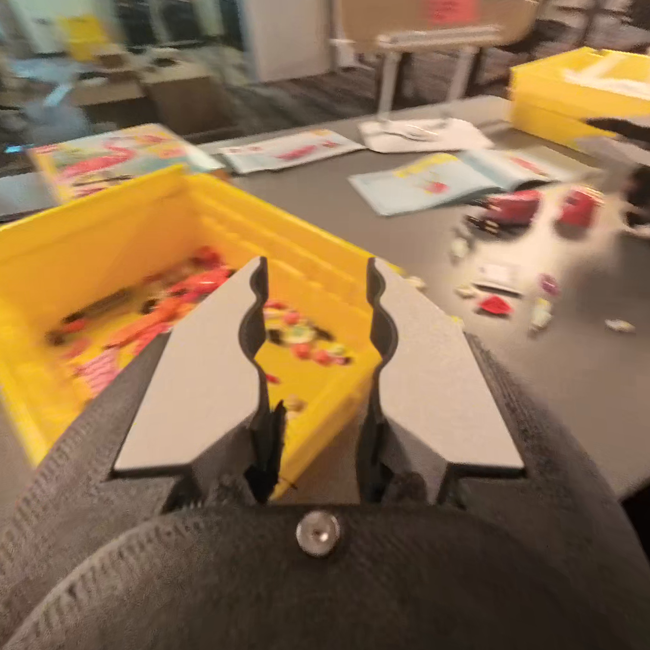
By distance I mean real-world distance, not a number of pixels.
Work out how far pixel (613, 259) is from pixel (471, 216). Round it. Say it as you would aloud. Sixteen centimetres.
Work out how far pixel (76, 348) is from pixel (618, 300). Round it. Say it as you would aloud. Fifty-three centimetres.
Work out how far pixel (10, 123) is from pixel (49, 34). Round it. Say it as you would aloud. Two hundred twenty-two centimetres.
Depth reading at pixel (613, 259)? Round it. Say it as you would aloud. Forty centimetres.
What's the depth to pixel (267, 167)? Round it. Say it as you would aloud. Fifty-seven centimetres.
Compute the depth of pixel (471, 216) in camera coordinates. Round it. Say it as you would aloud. Forty-five centimetres.
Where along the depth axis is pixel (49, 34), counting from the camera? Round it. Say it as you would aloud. Three hundred ninety-eight centimetres.
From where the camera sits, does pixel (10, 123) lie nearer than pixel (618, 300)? No.
